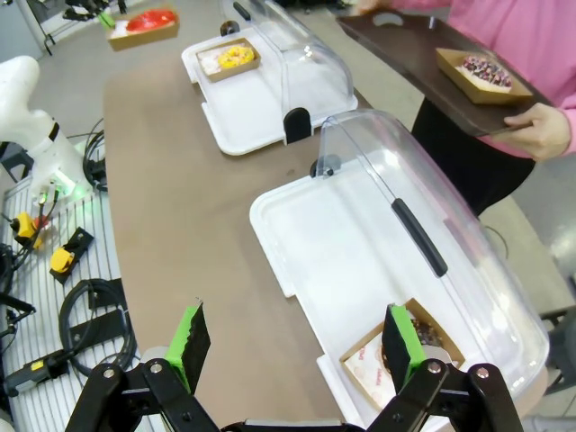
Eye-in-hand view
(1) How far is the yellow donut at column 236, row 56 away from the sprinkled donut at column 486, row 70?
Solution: 59.9 cm
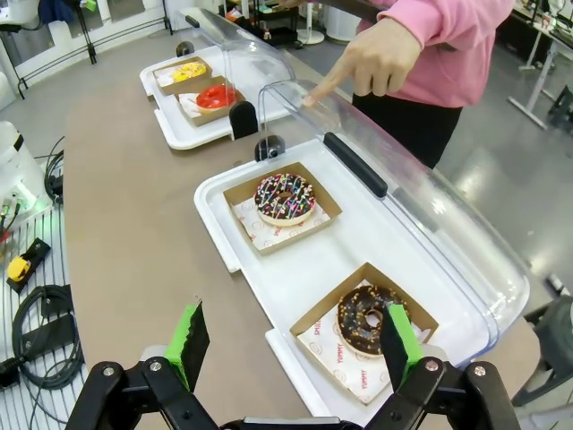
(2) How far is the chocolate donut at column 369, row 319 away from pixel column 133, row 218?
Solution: 41.4 cm
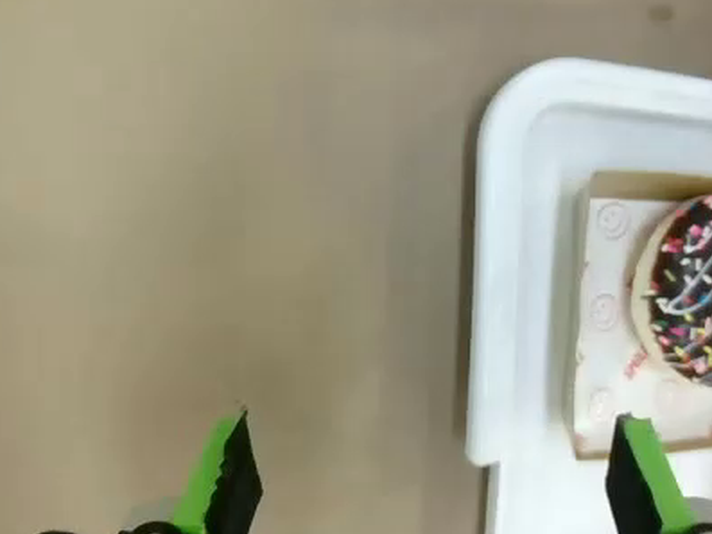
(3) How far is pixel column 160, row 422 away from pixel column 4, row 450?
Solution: 8.1 cm
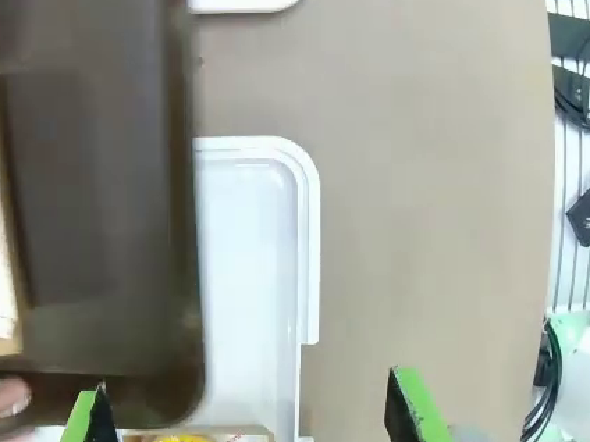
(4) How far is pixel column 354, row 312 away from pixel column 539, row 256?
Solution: 20.4 cm
